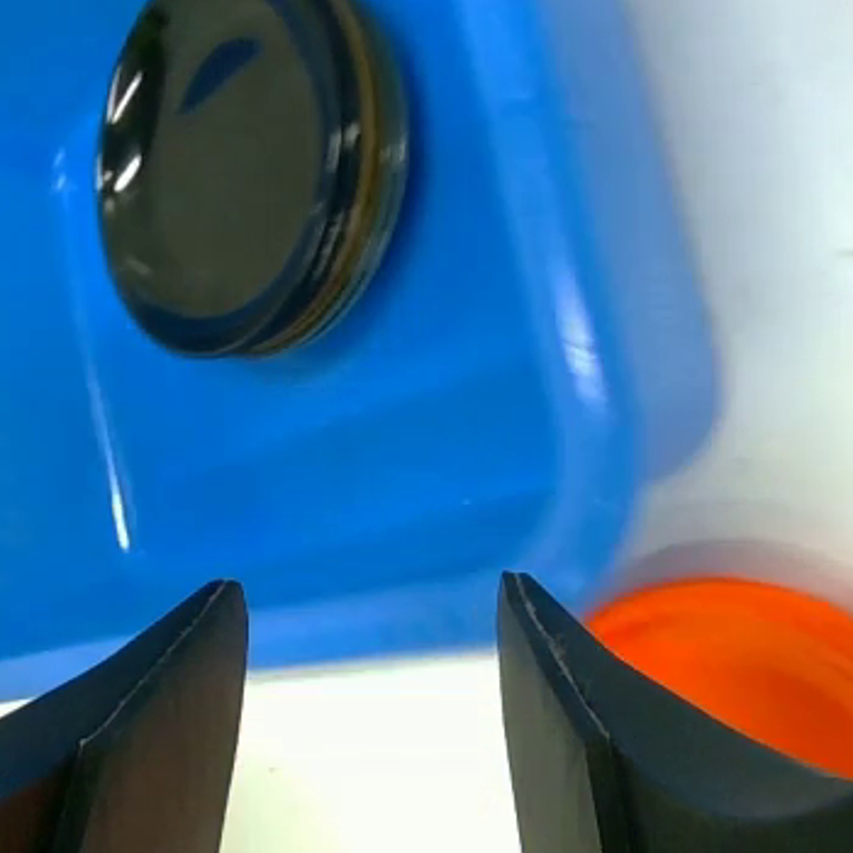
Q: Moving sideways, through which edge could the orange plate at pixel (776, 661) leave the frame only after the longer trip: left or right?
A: Left
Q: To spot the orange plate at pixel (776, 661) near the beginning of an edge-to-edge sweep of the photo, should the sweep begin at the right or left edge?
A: Right
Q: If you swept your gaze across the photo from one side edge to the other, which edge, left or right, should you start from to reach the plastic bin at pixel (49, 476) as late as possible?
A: Right
